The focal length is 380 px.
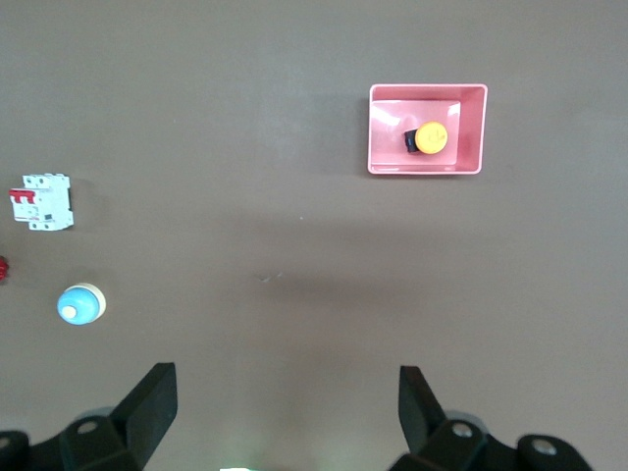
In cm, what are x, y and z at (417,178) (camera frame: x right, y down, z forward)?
(14.8, -8.7, 55.7)

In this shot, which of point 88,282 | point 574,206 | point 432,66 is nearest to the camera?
point 432,66

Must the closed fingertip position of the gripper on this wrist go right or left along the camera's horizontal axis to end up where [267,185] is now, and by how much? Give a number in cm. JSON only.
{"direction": "left", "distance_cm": 6.2}

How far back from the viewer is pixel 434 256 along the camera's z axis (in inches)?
22.88

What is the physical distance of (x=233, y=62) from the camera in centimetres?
52.8

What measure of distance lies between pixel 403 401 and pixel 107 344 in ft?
2.042

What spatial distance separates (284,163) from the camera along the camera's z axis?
55.6 centimetres

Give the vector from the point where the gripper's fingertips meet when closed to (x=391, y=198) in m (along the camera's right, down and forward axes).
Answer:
(0.121, -0.117, 0.400)

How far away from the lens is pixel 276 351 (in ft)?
2.032

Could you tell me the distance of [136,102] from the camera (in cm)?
54.2

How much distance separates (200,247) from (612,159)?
623 mm

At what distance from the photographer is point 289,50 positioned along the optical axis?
0.523m

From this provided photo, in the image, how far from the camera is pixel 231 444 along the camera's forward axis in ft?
2.160

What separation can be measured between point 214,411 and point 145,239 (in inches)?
12.34

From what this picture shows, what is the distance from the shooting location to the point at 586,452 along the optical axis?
646 mm

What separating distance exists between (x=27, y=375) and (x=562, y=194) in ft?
2.978

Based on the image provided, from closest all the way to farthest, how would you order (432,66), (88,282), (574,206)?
(432,66) < (574,206) < (88,282)

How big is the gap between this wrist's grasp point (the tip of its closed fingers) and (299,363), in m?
0.483

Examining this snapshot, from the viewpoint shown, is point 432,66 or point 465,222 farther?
point 465,222

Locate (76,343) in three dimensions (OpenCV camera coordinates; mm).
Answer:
(-399, 177, 624)

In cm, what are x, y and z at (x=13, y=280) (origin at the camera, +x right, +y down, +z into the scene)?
(-48.6, 6.9, 60.3)

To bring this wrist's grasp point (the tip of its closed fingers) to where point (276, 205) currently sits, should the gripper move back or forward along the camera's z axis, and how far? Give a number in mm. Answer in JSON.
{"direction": "forward", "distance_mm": 406}

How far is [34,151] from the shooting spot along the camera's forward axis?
1.834 feet

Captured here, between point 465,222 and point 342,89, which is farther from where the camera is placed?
point 465,222

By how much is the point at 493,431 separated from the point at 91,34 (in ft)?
2.876

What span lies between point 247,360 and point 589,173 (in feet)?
1.957

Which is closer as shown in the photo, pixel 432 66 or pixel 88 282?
pixel 432 66
